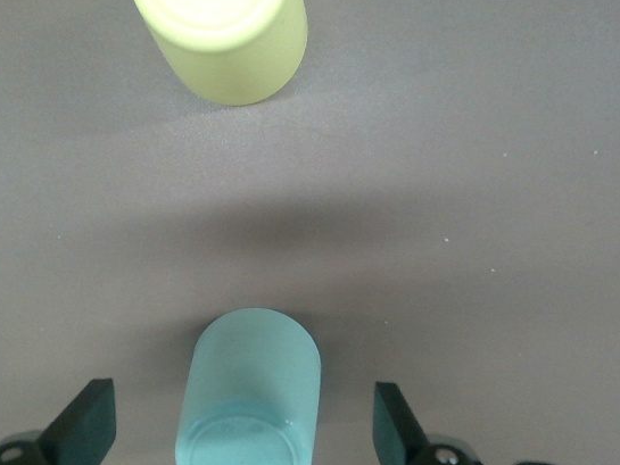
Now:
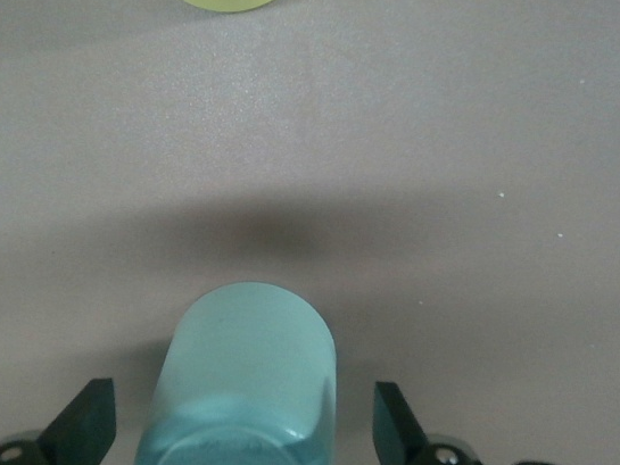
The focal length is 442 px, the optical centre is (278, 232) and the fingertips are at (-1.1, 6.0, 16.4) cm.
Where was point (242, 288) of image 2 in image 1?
[248, 313]
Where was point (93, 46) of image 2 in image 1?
[131, 129]
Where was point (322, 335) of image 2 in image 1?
[311, 351]
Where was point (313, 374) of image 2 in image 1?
[303, 381]
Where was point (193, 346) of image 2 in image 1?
[214, 360]
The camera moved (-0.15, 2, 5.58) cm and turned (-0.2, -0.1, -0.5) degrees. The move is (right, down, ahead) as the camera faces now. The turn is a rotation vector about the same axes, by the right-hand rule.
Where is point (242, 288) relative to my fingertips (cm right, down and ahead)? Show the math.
In image 1: (248, 313)
Lens distortion: small
Corrected for the turn = (248, 313) rotated by (0.2, 0.1, 0.5) degrees = (248, 311)
Shift in y = 311 − 288 = 23 px
Pixels from centre = 311 − 232 = 79 px
Depth = (focal length × move down − pixels from centre × move ahead) ÷ shift = (442 × 2 − 79 × 5.58) ÷ 23 = (884 − 440.82) ÷ 23 = 443.18 ÷ 23 = 19.3 cm
Right of the camera = (x − centre x) × depth ÷ focal length = (242 − 278) × 19.3 ÷ 442 = -1.6 cm
Down from the camera = (y − centre y) × depth ÷ focal length = (288 − 232) × 19.3 ÷ 442 = 2.4 cm
Offset = (right, down, depth) − fingertips = (-1.6, 2.4, 19.3) − (-1.1, 6.0, 16.4) = (-0.5, -3.6, 2.9) cm
Would closing now pinch that exact spot? no
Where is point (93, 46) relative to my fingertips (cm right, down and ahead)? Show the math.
In image 1: (131, 129)
Lens distortion: small
Corrected for the turn = (131, 129) rotated by (0.2, 0.1, 0.5) degrees = (133, 126)
Shift in y = 126 − 46 = 80 px
Pixels from centre = 126 − 232 = -106 px
Depth = (focal length × move down − pixels from centre × move ahead) ÷ shift = (442 × 2 − (-106) × 5.58) ÷ 80 = (884 − (-591.48)) ÷ 80 = 1475.48 ÷ 80 = 18.4 cm
Right of the camera = (x − centre x) × depth ÷ focal length = (93 − 278) × 18.4 ÷ 442 = -7.7 cm
Down from the camera = (y − centre y) × depth ÷ focal length = (46 − 232) × 18.4 ÷ 442 = -7.7 cm
Offset = (right, down, depth) − fingertips = (-7.7, -7.7, 18.4) − (-1.1, 6.0, 16.4) = (-6.6, -13.7, 2.0) cm
Would closing now pinch that exact spot? no
